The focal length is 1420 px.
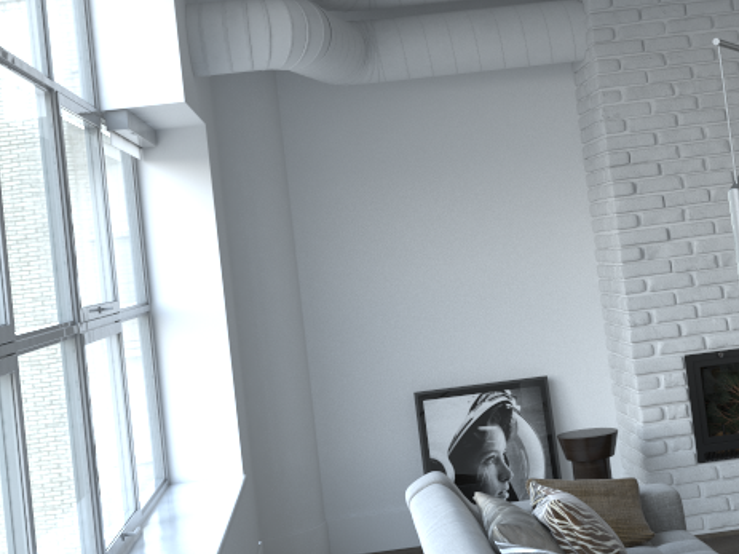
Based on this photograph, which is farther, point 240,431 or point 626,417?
point 626,417

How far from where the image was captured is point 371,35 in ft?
22.2

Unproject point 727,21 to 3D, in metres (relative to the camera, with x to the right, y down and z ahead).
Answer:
(1.73, -1.23, 6.71)

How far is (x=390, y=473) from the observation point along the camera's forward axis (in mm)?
7291

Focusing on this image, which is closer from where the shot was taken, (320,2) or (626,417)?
(320,2)

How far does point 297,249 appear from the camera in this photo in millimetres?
7262

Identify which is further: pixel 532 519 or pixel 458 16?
pixel 458 16

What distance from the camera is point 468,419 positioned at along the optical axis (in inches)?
285

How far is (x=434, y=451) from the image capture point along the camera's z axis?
23.6 feet

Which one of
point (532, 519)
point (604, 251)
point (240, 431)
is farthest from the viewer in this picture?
point (604, 251)

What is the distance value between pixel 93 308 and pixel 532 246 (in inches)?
121

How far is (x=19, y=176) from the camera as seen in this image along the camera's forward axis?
2179cm

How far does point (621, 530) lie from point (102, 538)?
5.70ft

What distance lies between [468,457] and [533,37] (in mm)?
2126

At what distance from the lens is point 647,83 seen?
672cm

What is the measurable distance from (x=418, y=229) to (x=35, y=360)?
51.6 ft

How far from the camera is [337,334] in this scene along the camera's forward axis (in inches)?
286

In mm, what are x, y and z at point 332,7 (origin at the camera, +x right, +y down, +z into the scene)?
(-178, -1298, 6749)

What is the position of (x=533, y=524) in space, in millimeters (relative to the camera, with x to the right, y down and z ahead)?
(486, 726, 4231)

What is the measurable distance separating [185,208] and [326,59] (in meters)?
0.91

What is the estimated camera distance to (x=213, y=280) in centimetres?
636

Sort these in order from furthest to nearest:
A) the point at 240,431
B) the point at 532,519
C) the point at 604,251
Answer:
the point at 604,251, the point at 240,431, the point at 532,519

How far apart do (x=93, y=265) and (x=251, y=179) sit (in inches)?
591
